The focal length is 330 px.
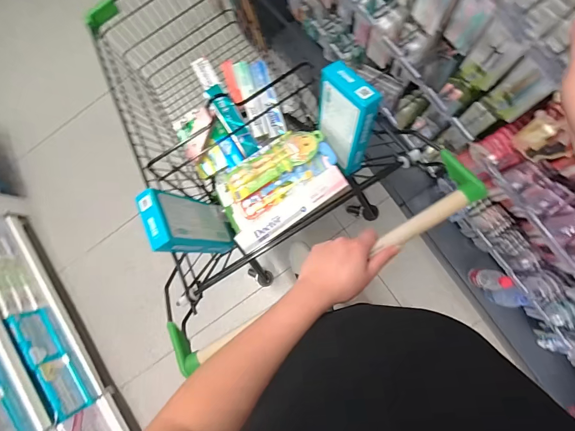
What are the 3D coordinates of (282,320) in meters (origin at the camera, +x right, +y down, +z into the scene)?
(-0.006, 0.128, 0.403)

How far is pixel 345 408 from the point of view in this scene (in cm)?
42.8

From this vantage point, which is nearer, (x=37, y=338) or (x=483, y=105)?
(x=483, y=105)

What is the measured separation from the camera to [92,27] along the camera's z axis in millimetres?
785

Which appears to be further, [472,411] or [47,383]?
[47,383]

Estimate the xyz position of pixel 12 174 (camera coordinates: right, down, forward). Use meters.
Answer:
(-1.309, -0.195, 1.578)

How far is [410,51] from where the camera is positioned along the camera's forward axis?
81.0cm

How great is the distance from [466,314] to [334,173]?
90.4 cm

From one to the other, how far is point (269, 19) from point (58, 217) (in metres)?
1.266

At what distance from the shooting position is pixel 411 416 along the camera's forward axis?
1.351 feet

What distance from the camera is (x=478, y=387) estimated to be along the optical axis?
0.390m

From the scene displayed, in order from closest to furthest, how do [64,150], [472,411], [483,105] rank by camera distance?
1. [472,411]
2. [483,105]
3. [64,150]

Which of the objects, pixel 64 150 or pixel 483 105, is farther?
pixel 64 150

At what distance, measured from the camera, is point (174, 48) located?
986mm

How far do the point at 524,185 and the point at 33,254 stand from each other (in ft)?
5.726

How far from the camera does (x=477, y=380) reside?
1.290 ft

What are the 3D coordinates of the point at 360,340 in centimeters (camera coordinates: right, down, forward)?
(10.1, 17.4, 45.8)

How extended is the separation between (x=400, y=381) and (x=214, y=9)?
1037 mm

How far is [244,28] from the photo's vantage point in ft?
4.411

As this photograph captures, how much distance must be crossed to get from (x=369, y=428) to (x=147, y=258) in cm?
143.1

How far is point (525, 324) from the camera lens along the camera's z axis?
105.2cm

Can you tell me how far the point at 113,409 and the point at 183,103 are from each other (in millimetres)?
1157

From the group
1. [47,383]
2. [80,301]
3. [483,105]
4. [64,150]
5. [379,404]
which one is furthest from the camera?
[64,150]
